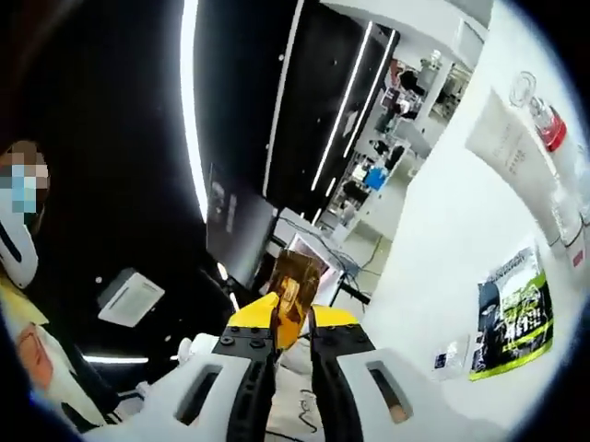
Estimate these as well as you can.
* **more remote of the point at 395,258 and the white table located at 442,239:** the point at 395,258
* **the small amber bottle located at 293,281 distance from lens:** 13 cm
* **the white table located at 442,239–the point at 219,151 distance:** 270 cm
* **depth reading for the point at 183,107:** 130 cm
